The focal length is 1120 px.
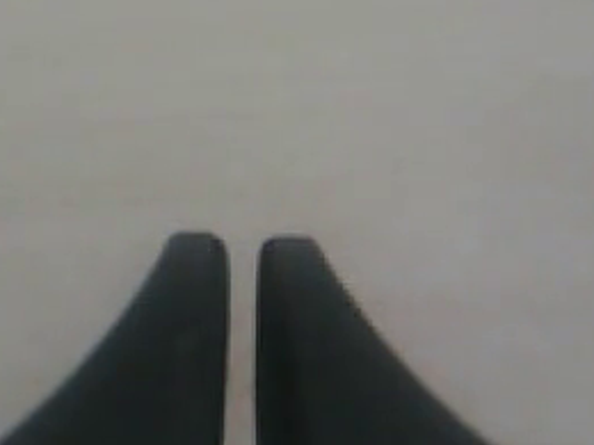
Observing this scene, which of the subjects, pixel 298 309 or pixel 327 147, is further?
pixel 327 147

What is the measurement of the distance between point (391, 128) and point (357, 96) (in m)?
0.024

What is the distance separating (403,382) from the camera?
3.46 inches

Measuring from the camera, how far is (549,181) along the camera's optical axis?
0.385 m

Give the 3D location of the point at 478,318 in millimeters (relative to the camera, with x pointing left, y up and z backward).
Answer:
(-54, -28, -346)

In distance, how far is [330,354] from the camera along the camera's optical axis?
92 mm

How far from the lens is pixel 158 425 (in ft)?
0.262

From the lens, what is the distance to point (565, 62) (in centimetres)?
43.3

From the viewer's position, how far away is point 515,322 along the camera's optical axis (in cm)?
34.4

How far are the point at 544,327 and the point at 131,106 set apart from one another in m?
0.184

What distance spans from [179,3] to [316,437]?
16.88 inches

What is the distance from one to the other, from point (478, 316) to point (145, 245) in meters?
0.112

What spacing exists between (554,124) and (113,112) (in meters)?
0.167

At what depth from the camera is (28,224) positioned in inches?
15.49

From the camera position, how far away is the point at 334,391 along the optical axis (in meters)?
0.087

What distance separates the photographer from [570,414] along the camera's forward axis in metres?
0.320

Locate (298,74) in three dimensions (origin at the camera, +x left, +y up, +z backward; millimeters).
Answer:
(-1, 59, -444)

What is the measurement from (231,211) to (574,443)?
0.136m

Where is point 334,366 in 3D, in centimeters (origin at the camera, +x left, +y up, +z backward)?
(-0.3, -1.1, -9.0)
